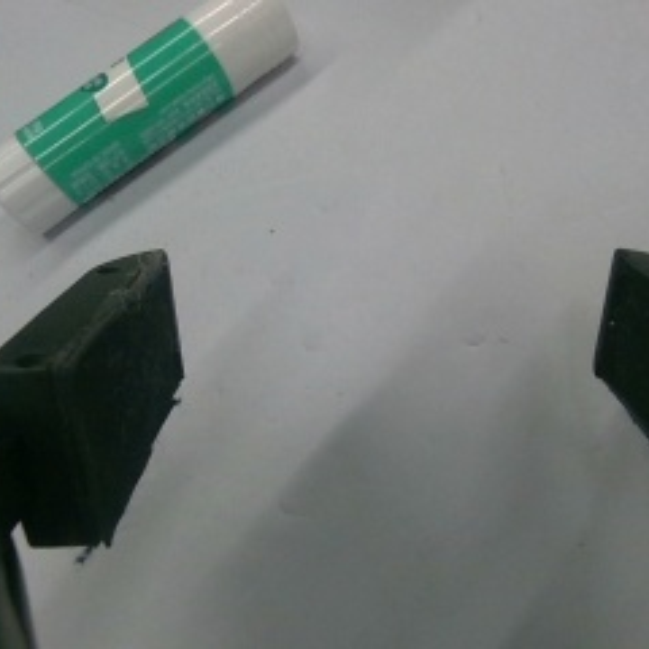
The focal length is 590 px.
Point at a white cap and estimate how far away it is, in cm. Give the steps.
Position in the image: (36, 201)
Endpoints: (3, 206), (41, 172)
Size in pixels = √((41 − 3)² + (206 − 172)²) = 51 px
True size ≈ 1.4 cm
Depth = focal length × true size ÷ size in pixels = 590 × 1.4 ÷ 51 = 16.2 cm
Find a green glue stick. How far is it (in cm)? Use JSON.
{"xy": [193, 66], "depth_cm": 16.1}
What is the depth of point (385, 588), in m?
0.10
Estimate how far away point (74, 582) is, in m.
0.12
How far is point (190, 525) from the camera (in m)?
0.12
